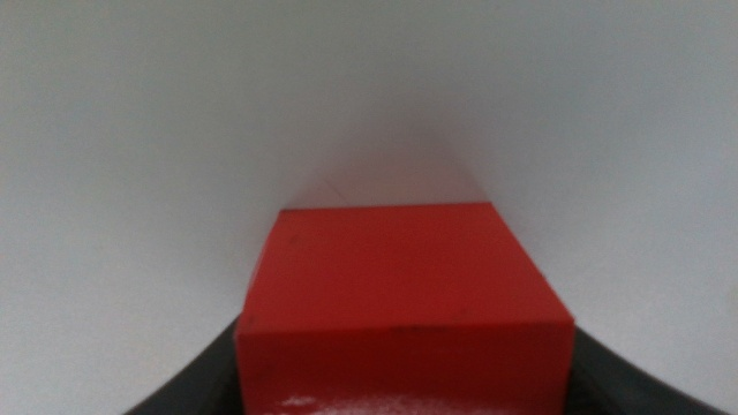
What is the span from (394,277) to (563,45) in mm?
60

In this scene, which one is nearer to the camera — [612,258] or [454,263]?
[454,263]

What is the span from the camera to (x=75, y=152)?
0.109 meters

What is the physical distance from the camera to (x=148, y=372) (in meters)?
0.129

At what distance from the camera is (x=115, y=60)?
0.337 feet

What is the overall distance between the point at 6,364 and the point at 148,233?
0.168 ft

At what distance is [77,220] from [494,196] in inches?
3.62

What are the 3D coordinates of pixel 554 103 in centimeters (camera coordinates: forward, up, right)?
(11.2, 2.2, 4.0)

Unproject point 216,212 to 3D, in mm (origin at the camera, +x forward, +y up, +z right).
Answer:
(115, -1, -34)

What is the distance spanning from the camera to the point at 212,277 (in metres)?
0.121

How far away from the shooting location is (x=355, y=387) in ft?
0.265

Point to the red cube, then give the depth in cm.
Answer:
(404, 301), 8.3 cm

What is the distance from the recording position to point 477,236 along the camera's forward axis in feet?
0.347

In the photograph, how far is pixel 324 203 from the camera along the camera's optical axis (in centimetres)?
11.7

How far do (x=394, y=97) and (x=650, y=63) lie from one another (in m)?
0.054

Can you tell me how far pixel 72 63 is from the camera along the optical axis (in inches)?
4.04

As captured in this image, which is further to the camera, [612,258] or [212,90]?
[612,258]
